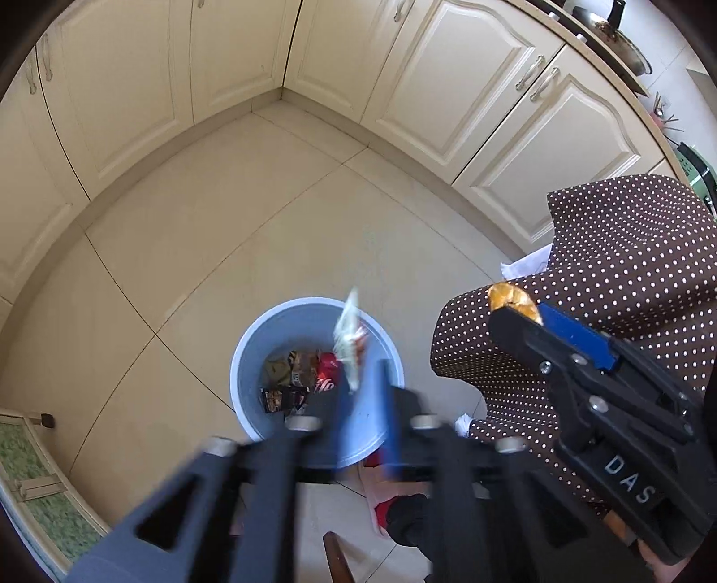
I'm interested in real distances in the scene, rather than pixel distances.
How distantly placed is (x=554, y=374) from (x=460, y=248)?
874 mm

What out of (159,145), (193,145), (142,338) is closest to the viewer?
(142,338)

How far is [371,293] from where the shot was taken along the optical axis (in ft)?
2.361

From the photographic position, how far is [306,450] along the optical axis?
0.081 meters

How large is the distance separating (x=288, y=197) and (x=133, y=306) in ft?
1.741

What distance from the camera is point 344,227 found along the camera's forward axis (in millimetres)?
770

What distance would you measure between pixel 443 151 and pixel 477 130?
0.149m

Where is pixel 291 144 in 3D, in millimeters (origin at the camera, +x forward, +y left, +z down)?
(842, 243, -546)

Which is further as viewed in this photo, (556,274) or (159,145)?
(159,145)

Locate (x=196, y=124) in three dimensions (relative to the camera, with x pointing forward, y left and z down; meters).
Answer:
(0.656, 0.545, -0.581)

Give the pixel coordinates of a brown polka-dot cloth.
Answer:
[628,269]

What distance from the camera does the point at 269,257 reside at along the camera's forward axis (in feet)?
2.186

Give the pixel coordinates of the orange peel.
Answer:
(511, 298)

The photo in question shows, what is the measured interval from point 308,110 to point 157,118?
0.622 meters

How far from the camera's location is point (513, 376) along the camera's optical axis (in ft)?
1.113

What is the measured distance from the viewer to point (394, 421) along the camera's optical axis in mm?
95

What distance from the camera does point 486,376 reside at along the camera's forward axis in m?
0.380

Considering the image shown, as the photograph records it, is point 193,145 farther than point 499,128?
Yes

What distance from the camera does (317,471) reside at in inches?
2.92
